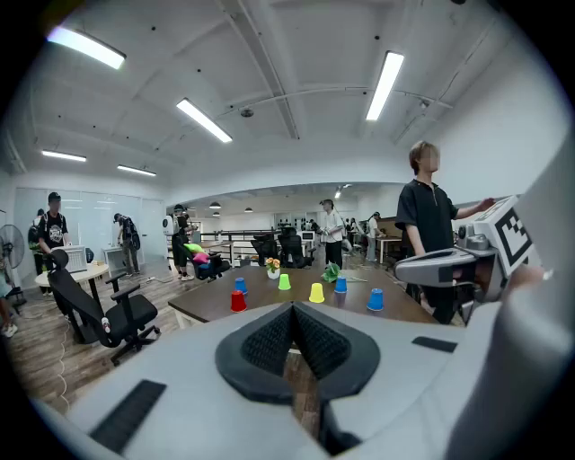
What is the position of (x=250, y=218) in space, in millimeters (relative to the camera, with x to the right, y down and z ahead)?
(-1642, -607, 5468)

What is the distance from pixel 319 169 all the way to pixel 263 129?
1739mm

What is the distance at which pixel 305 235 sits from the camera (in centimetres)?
328.8

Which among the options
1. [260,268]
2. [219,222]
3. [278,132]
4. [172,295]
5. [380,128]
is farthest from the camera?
[219,222]

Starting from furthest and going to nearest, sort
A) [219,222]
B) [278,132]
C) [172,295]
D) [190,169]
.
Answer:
[219,222], [190,169], [278,132], [172,295]

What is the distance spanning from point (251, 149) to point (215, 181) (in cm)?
144.7

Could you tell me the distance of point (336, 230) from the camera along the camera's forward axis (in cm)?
262.9

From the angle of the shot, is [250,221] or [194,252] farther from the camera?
[250,221]

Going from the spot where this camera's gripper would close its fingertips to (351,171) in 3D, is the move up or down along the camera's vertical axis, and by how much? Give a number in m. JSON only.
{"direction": "up", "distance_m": 1.496}

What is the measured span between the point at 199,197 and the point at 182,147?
1.59 metres

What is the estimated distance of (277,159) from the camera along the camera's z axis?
3.20 metres

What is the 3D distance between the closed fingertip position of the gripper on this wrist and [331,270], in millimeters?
841

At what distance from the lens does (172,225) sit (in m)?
2.33

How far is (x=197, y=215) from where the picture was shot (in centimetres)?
514.1

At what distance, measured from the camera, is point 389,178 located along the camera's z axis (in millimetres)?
2598

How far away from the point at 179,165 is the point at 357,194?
724.9cm

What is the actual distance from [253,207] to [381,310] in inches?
218.79

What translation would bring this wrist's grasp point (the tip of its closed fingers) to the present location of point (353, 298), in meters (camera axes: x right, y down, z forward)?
(0.309, 0.274, 0.495)

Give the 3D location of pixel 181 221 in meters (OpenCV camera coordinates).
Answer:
(-2.379, -0.263, 2.499)

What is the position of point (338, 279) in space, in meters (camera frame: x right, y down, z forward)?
(0.268, 0.258, 0.709)

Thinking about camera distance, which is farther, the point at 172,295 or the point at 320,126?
the point at 320,126

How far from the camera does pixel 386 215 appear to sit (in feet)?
12.67

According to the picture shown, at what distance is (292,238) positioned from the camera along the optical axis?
7.915 feet

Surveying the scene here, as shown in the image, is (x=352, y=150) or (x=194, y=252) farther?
(x=352, y=150)

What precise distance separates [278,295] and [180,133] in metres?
4.31

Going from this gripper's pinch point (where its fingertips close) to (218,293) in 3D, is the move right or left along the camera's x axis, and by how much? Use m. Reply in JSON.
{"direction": "left", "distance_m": 0.413}

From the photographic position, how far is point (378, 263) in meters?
3.47
